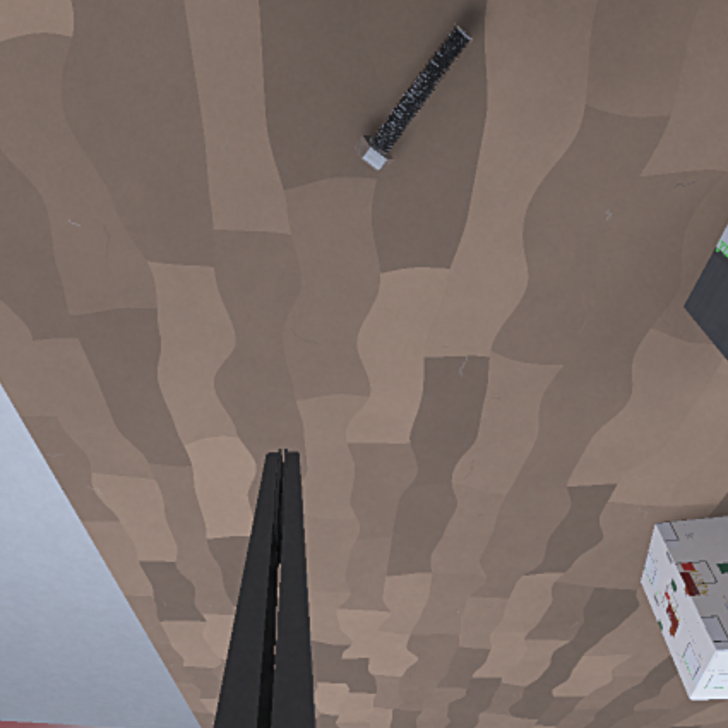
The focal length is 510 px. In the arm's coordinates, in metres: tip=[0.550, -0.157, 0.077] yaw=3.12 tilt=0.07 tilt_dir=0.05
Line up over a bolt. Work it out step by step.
Bolt: at (411, 101)
Where the gripper would land: (317, 239)
Error right in the image ≈ 0.034 m
Error up in the image ≈ 0.055 m
Image right, in the arm's axes = (cos(yaw), sin(yaw)) = (cos(3.12), sin(3.12)) = (-1.000, 0.022)
Image up, in the arm's axes = (-sin(yaw), cos(yaw)) = (-0.022, -1.000)
Move = error right · image right + error up · image up = 0.034 · (-1.000, 0.022) + 0.055 · (-0.022, -1.000) = (-0.035, -0.054) m
Goal = tip + move = (0.550, -0.157) + (-0.035, -0.054) = (0.515, -0.211) m
Length of the move = √((-0.035)² + (-0.054)²) = 0.064 m
Lined up to begin with (within 0.02 m)? 0.064 ≥ 0.02, so no
